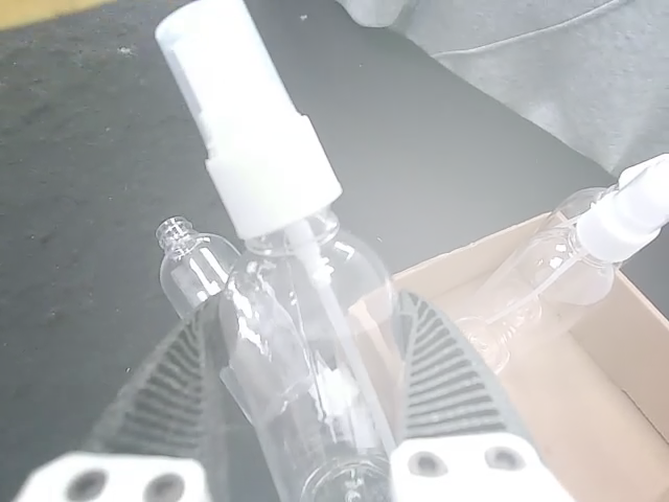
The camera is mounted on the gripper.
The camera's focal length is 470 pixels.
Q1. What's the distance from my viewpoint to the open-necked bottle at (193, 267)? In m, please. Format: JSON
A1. {"value_m": 0.223}

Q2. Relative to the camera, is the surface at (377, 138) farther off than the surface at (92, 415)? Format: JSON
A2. {"value": true}

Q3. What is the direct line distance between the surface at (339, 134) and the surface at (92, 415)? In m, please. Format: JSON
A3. {"value_m": 0.240}

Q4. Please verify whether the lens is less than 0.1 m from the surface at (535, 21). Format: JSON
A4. {"value": false}

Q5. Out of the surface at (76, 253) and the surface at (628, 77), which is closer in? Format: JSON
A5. {"value": "surface at (76, 253)"}

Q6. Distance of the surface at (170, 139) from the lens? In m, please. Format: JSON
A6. {"value_m": 0.317}

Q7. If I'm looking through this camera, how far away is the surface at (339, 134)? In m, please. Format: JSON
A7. {"value_m": 0.352}

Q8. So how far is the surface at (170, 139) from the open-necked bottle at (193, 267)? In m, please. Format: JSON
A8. {"value_m": 0.130}

